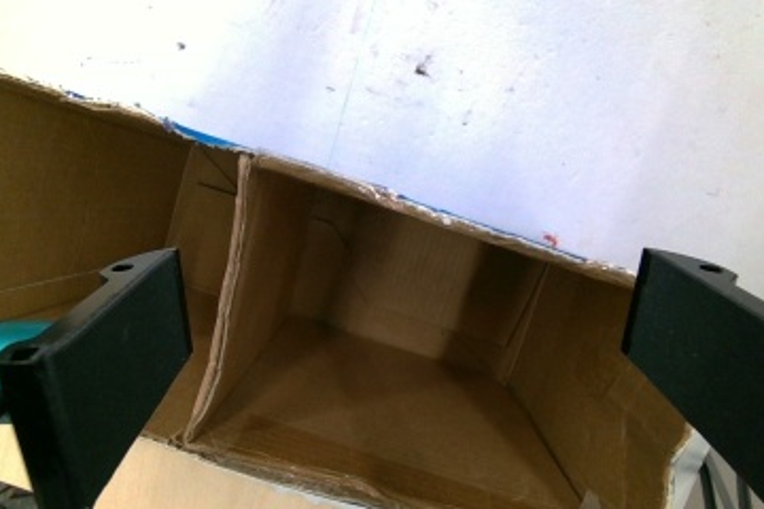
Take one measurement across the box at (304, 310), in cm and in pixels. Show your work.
True span ≈ 9.9 cm
Edge pixels: (254, 474), (345, 178)
Span in the image = √((345 − 254)² + (474 − 178)²) = 310 px
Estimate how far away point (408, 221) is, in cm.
29.6
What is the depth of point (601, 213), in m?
0.290
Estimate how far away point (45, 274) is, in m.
0.206
